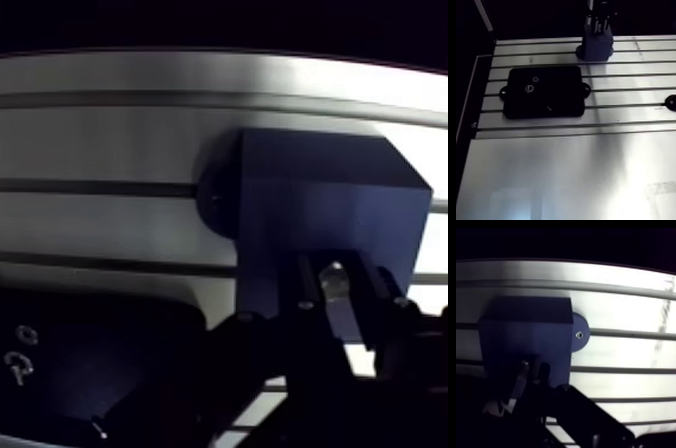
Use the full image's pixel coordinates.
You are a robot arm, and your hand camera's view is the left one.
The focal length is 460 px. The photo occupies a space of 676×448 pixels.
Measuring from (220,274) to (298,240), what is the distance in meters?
0.104

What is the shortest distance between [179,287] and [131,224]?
49 millimetres

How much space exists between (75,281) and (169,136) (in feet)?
0.373

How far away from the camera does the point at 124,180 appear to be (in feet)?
0.795

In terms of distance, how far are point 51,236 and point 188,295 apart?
9.1 cm

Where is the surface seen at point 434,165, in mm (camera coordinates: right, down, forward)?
(114, -32, 229)

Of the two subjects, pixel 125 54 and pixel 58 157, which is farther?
pixel 58 157

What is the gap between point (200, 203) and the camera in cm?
23.4

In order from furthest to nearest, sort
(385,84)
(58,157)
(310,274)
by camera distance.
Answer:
(58,157), (385,84), (310,274)

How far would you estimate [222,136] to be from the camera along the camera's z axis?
0.752 feet

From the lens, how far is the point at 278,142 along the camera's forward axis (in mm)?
204

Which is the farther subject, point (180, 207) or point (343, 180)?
point (180, 207)

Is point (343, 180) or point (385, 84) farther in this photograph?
point (385, 84)

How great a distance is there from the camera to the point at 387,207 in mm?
166

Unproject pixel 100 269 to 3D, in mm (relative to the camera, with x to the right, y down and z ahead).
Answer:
(-75, 28, 271)

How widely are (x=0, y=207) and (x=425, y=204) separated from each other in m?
0.231

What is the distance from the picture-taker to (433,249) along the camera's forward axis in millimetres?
253

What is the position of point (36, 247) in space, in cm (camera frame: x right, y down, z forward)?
(-11.6, 1.4, 26.5)

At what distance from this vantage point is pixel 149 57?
0.696 ft

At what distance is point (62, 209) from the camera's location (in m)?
0.253

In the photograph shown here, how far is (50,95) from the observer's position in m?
0.226

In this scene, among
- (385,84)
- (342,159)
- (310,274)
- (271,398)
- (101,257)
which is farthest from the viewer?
(271,398)

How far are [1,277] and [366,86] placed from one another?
0.251m
